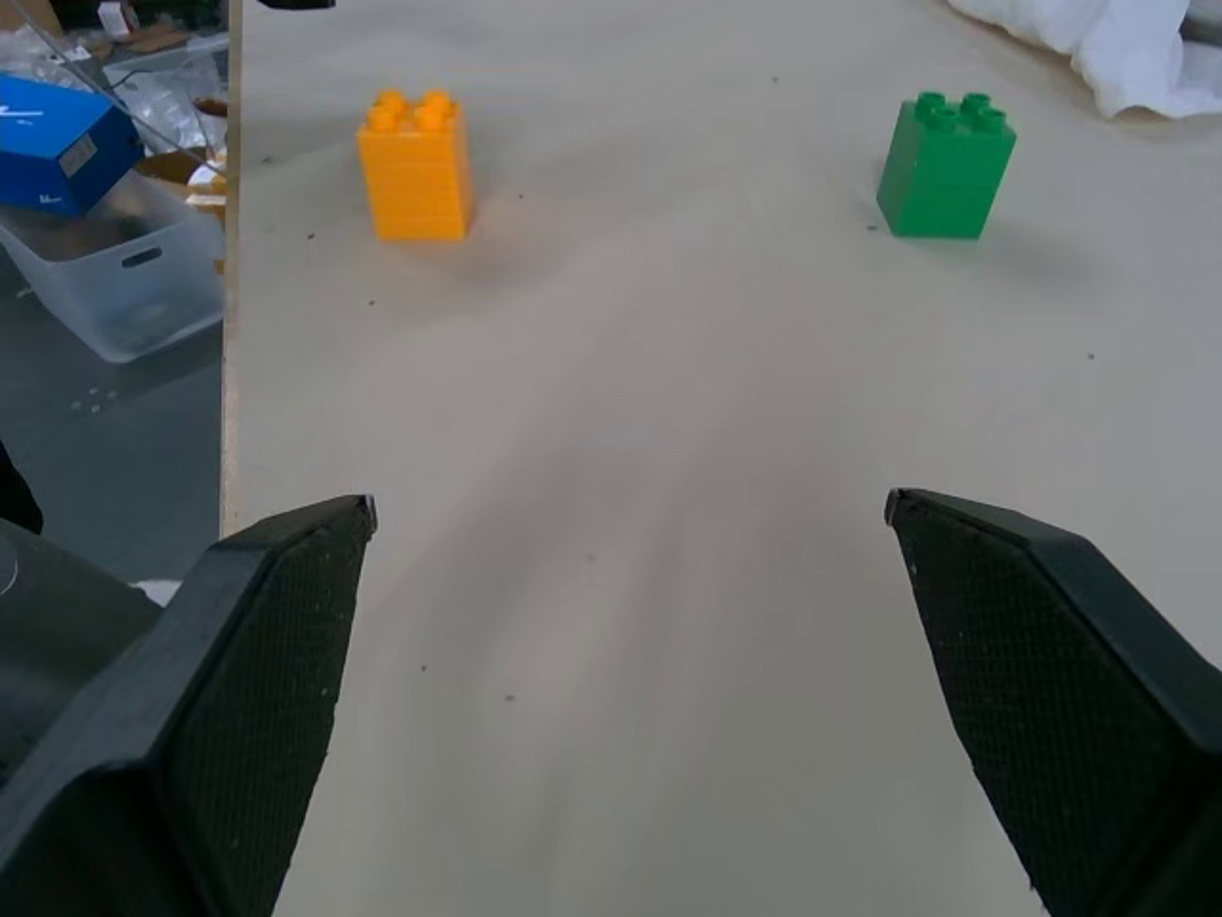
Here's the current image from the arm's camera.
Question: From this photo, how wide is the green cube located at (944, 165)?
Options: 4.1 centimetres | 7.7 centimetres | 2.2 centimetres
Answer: 4.1 centimetres

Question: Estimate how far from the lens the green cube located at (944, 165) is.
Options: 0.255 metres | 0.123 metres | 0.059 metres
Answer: 0.255 metres

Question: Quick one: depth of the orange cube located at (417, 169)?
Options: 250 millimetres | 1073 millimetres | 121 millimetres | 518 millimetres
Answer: 250 millimetres

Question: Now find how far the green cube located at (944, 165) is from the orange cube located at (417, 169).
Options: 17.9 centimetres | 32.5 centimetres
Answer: 17.9 centimetres

